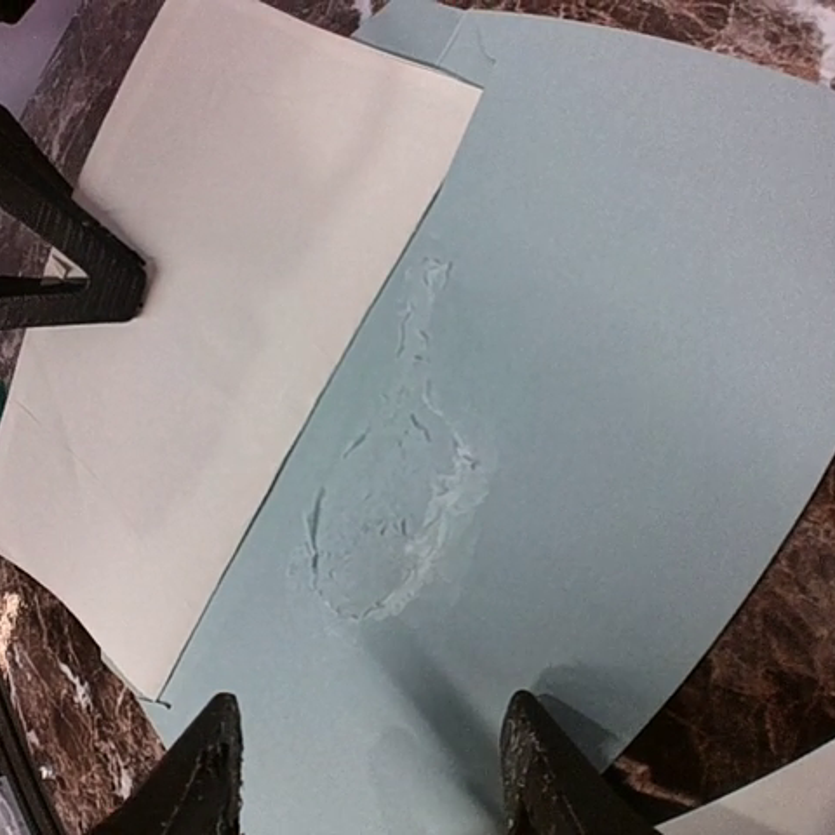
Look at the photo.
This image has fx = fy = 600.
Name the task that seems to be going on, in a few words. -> Handling or folding paper
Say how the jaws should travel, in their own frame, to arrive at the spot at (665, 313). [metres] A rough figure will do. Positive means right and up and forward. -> [0.05, 0.06, 0.03]
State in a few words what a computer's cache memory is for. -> Quick access to frequently used data
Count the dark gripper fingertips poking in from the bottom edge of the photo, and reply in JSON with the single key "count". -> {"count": 2}
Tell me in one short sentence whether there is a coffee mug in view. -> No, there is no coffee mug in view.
